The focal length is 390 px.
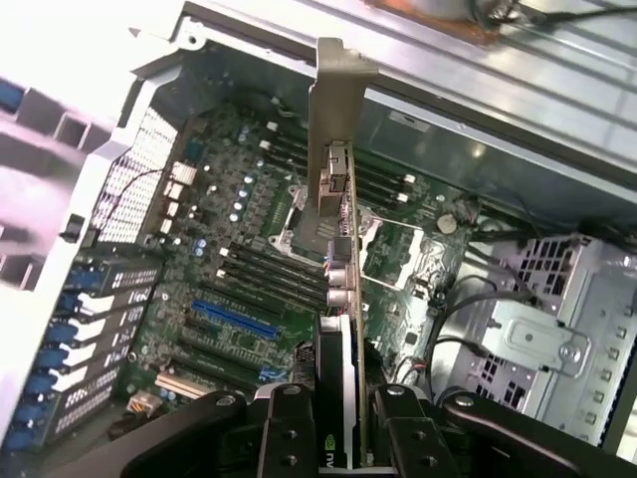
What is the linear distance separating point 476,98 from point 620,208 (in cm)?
20.3

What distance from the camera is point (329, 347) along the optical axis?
12.4 cm

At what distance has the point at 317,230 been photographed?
40.2 cm

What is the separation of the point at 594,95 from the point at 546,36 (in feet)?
0.28

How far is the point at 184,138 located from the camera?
384mm

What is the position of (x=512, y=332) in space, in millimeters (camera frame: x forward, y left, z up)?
(322, -161, -73)

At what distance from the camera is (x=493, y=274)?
1.366 feet

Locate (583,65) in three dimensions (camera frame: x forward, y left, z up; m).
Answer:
(0.430, -0.295, 0.198)

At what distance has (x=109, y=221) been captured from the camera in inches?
12.04

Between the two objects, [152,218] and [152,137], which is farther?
[152,218]

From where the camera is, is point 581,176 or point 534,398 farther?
point 534,398

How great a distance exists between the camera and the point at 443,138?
0.920ft

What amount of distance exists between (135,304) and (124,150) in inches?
6.41

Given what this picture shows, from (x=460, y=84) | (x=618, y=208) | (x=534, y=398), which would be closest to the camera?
(x=618, y=208)

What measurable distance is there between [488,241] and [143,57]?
1.182 feet

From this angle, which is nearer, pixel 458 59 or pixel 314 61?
pixel 314 61

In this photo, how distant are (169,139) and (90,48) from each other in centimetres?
18.1

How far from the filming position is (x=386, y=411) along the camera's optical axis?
0.314 ft

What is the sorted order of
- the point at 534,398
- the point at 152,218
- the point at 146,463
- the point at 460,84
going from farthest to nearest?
the point at 460,84 > the point at 152,218 > the point at 534,398 > the point at 146,463

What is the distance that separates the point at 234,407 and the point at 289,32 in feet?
1.42

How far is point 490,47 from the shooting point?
43.3 cm

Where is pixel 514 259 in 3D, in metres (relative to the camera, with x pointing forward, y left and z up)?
(0.422, -0.213, -0.017)

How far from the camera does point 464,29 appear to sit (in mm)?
426
